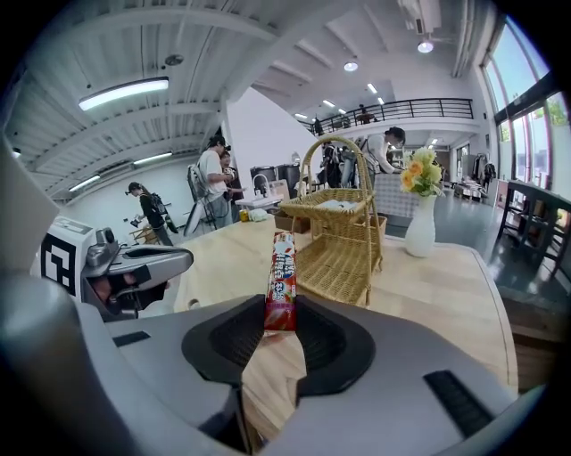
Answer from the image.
(1) Hey, which is nearer the camera, the spot at (x=196, y=147) or the wicker basket at (x=339, y=254)?
Solution: wicker basket at (x=339, y=254)
(2) How much further from the camera does the spot at (x=296, y=115) appear to be than the spot at (x=273, y=133), in m? Round it. Just the number.
Solution: 2.1
(3) How far off is the spot at (x=254, y=265) from whoever took this picture, in m? Round it. Just the number.
Solution: 0.5
